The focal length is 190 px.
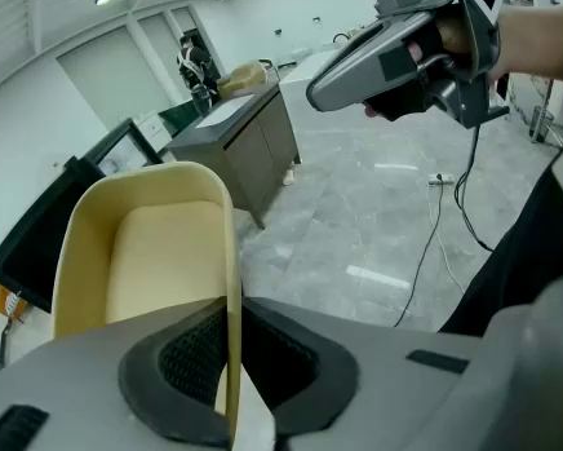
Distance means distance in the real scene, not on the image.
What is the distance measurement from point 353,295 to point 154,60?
15.532 feet

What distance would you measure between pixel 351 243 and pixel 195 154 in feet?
3.473

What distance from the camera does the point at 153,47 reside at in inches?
93.13

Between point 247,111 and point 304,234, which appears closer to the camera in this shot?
point 247,111

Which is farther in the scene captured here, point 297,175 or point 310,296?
point 297,175

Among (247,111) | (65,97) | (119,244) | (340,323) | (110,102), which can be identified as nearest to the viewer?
(340,323)

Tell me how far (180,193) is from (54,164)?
144.62 inches

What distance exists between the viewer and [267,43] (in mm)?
3924

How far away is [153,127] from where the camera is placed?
2.605 m

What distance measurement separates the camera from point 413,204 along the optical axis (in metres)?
1.250

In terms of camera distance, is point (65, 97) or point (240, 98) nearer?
point (240, 98)

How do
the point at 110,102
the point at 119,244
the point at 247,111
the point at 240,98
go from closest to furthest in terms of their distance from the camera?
1. the point at 119,244
2. the point at 247,111
3. the point at 240,98
4. the point at 110,102

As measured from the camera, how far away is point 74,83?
1458mm

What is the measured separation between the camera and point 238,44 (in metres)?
3.836

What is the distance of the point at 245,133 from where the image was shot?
1.013 m

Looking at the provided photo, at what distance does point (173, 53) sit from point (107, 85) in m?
1.721

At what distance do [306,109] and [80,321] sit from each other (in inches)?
88.42

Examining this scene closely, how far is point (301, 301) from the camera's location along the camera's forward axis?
1061 millimetres

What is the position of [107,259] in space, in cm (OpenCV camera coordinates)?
(-13.3, 3.1, 11.4)

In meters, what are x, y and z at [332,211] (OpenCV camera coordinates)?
(0.354, -0.095, 1.376)

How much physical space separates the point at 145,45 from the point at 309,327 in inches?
187.05

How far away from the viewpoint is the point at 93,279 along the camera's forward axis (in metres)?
0.104

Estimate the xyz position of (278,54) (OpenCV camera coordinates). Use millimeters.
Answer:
(161, -4506, 4141)
